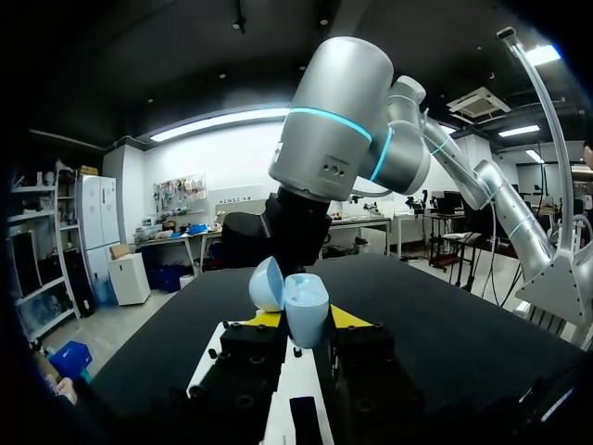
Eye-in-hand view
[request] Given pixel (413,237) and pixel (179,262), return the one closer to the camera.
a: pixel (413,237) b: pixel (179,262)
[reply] b
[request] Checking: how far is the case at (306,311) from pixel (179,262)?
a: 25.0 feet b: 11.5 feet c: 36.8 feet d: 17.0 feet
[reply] b
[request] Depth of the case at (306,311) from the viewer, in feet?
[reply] 0.3 feet
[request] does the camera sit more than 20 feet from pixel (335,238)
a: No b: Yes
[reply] a
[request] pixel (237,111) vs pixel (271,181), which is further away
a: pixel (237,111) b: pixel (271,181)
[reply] b
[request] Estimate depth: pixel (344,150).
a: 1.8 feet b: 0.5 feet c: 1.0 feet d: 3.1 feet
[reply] b
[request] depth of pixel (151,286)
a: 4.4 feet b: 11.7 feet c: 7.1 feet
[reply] c
